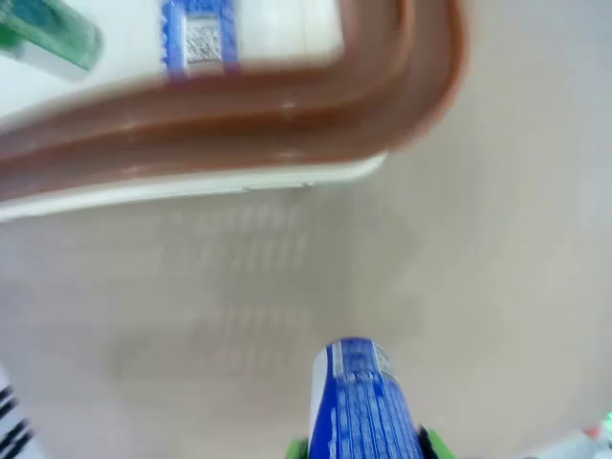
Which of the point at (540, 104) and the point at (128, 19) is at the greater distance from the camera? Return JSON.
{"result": "point at (540, 104)"}
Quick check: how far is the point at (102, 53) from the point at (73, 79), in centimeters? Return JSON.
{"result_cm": 3}
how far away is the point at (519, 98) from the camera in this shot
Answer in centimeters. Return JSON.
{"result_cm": 24}
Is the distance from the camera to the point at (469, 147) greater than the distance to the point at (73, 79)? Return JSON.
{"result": true}
